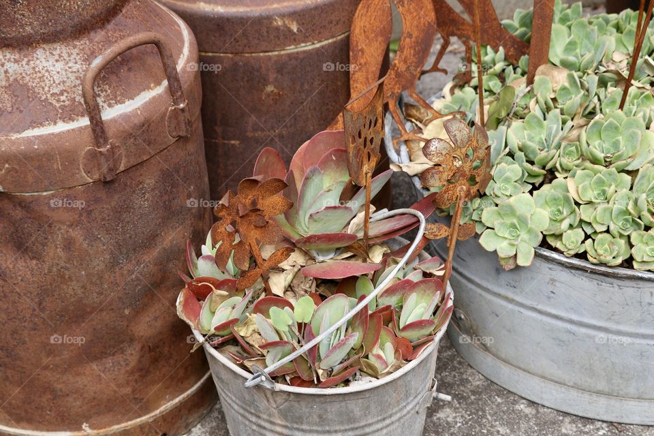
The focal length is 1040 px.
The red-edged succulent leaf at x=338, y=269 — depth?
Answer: Seen from the camera, the red-edged succulent leaf at x=338, y=269 lies at a depth of 109.3 cm.
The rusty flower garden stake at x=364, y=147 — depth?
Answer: Seen from the camera, the rusty flower garden stake at x=364, y=147 lies at a depth of 110.0 cm.
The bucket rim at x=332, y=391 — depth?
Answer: Seen from the camera, the bucket rim at x=332, y=391 lies at a depth of 106.2 cm.
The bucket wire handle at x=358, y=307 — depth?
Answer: Seen from the camera, the bucket wire handle at x=358, y=307 lies at a depth of 102.7 cm.
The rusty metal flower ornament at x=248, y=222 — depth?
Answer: Seen from the camera, the rusty metal flower ornament at x=248, y=222 lies at a depth of 107.0 cm.
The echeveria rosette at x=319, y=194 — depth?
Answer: Seen from the camera, the echeveria rosette at x=319, y=194 lies at a depth of 112.8 cm.
